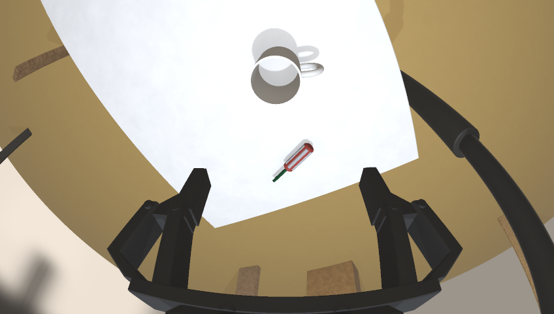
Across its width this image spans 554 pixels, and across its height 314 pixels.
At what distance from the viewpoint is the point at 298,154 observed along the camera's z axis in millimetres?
472

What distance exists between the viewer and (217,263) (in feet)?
8.231

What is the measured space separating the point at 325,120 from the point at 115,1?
0.506m

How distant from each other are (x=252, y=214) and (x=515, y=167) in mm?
2636

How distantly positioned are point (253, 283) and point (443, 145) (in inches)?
90.17

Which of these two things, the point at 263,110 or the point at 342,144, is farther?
the point at 342,144

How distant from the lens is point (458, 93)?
113.1 cm

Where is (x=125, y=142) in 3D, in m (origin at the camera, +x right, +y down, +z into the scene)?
(-1.189, -0.116, 1.523)

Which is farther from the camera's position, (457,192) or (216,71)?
(457,192)

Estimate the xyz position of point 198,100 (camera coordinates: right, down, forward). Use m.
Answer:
(-0.159, -0.114, 0.434)

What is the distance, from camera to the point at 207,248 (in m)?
2.306

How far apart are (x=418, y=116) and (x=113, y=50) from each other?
155.0 cm

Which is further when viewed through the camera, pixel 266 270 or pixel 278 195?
pixel 266 270

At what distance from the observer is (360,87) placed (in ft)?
1.310

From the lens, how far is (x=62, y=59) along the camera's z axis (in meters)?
1.095

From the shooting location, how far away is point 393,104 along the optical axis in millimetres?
412

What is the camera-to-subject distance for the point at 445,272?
0.200ft
